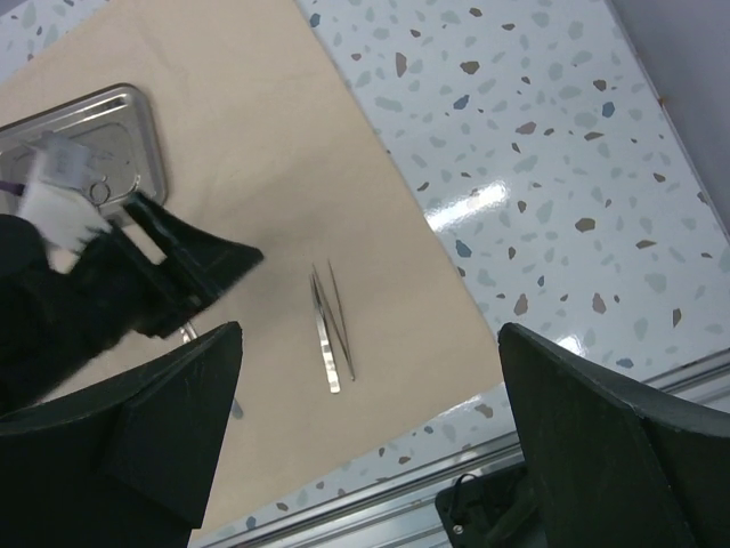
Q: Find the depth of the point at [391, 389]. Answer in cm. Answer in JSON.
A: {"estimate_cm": 47.3}
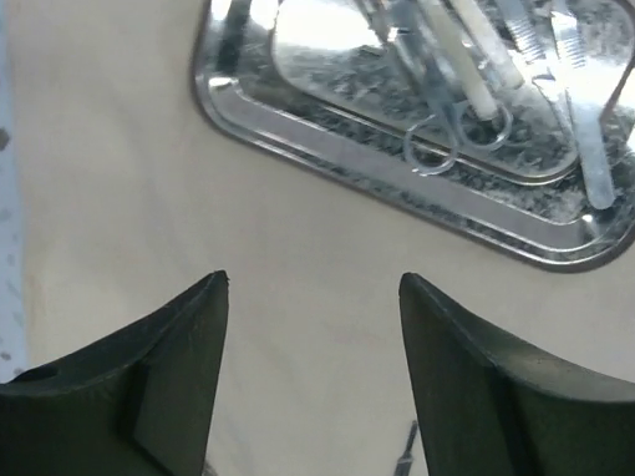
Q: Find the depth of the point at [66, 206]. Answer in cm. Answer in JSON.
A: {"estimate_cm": 34.1}
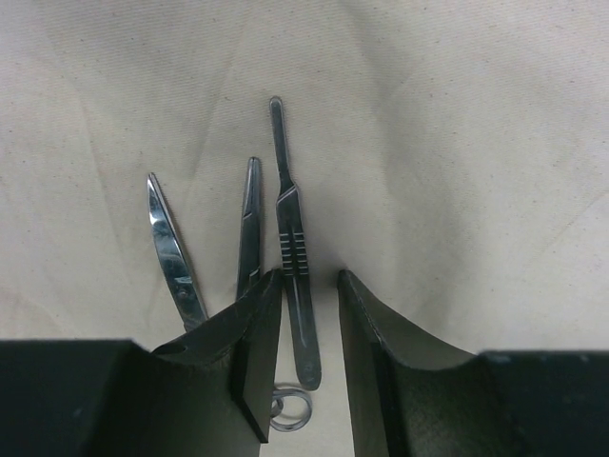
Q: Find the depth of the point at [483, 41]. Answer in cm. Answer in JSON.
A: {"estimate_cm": 10.5}
